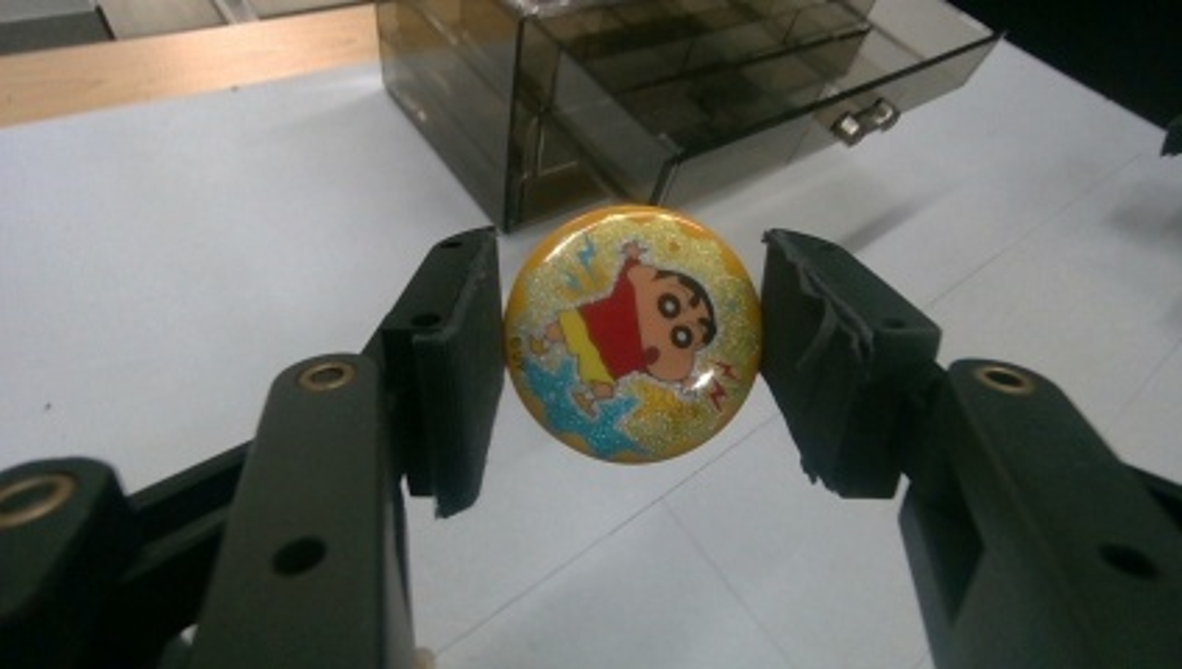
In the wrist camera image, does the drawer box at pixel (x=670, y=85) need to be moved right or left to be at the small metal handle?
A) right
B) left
A)
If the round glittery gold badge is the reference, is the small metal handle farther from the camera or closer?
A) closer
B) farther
B)
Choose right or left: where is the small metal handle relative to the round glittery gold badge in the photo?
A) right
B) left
A)
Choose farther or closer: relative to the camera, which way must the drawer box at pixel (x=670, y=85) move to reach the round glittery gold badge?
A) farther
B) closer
B)
